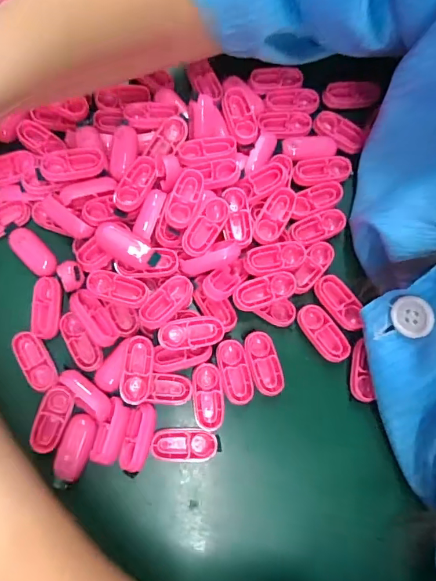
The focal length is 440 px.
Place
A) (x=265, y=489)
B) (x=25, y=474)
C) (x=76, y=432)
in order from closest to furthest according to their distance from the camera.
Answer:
(x=25, y=474), (x=76, y=432), (x=265, y=489)

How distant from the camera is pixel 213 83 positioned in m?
0.283

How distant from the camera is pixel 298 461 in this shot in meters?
0.308

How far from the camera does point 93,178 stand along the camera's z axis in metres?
0.239

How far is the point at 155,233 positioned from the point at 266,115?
108 mm

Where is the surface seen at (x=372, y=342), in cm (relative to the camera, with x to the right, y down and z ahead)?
(7.5, 2.6, 23.6)

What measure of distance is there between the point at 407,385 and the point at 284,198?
116mm

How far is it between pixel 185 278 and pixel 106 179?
7.2 cm

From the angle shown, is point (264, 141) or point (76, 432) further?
point (264, 141)

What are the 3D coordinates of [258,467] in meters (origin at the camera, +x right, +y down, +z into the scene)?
(0.024, 0.121, 0.308)

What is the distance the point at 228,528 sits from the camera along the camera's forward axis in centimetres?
28.0

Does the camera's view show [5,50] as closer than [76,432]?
Yes

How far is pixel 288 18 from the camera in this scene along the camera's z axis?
22.9 cm

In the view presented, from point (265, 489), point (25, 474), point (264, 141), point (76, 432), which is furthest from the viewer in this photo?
point (265, 489)

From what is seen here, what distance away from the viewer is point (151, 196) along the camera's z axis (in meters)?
0.242

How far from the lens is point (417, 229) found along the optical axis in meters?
0.226

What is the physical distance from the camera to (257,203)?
0.265 metres

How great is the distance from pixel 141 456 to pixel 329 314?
12.6 centimetres

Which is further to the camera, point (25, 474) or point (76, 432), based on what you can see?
point (76, 432)

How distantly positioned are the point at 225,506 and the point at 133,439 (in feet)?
0.334

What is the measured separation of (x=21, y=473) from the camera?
155mm

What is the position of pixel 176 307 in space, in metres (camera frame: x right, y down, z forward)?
(-0.025, 0.009, 0.233)
